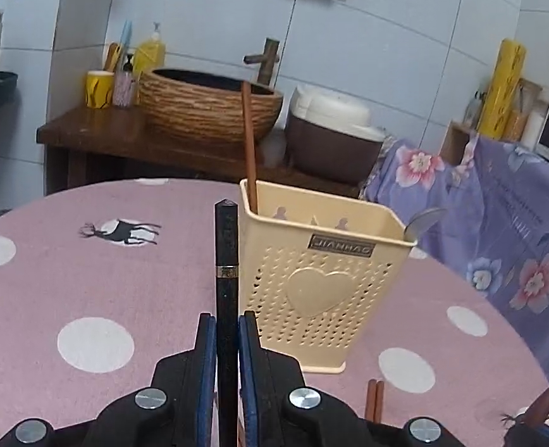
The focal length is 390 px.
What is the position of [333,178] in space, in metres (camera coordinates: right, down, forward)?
(0.141, -0.105, 0.910)

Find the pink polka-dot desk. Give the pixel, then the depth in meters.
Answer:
(24, 307), 0.314 meters

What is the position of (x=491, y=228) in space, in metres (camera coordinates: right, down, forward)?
(0.655, 0.013, 1.036)

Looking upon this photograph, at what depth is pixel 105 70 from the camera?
1085 mm

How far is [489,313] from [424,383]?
251 millimetres

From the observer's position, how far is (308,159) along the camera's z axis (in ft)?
2.91

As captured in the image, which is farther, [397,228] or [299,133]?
[299,133]

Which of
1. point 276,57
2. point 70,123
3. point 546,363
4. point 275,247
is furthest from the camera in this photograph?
point 276,57

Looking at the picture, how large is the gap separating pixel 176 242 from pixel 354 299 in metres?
0.27

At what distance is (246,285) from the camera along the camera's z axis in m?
0.29

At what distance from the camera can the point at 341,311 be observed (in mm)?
324

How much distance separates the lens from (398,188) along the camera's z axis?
0.92 metres

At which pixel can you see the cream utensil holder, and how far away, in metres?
[322, 282], 0.301 metres

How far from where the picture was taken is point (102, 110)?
1007mm

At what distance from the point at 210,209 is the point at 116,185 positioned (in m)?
0.16

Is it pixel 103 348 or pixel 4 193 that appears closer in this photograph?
pixel 103 348

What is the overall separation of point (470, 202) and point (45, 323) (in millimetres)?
1052

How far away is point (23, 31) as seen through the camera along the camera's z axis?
0.71m

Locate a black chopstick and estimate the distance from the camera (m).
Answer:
(225, 307), 0.110 m

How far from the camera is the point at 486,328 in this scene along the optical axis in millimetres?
502
